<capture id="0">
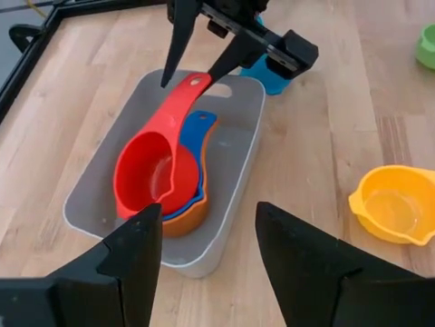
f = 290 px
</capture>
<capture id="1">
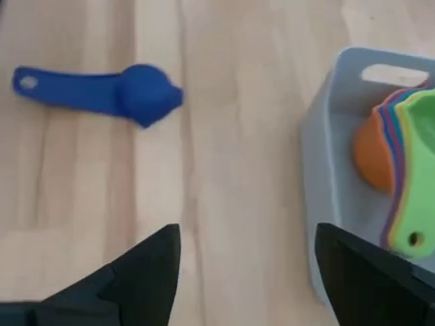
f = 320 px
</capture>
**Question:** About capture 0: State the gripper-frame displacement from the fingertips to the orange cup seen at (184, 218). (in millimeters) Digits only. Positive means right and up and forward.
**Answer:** [-8, -77, +133]

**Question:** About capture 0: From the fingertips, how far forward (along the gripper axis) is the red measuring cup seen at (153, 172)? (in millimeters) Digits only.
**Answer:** 174

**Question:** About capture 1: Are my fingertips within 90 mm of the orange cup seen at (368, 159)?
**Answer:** no

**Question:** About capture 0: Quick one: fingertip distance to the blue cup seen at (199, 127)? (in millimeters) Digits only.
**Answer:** 199

